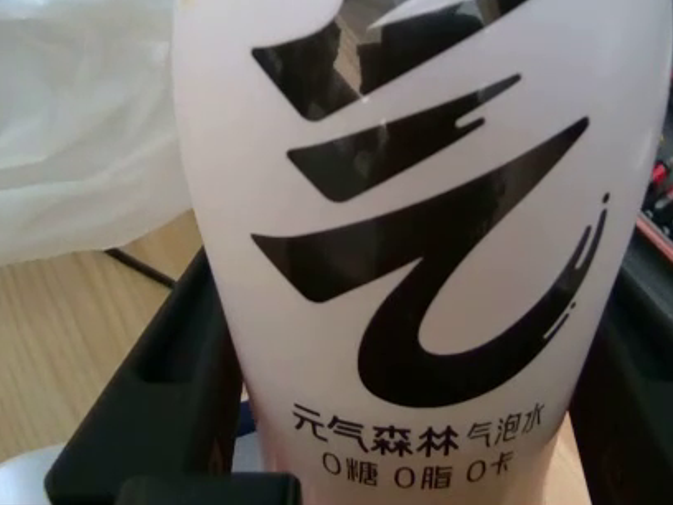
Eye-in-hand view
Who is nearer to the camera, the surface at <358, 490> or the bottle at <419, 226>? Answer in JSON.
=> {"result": "bottle at <419, 226>"}
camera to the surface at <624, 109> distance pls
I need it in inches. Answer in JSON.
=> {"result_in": 2.4}
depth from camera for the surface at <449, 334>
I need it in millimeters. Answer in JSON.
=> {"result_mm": 70}
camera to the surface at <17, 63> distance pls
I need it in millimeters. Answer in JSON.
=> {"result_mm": 143}
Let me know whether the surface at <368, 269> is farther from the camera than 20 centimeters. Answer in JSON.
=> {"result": false}
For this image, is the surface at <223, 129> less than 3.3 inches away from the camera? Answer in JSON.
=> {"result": true}
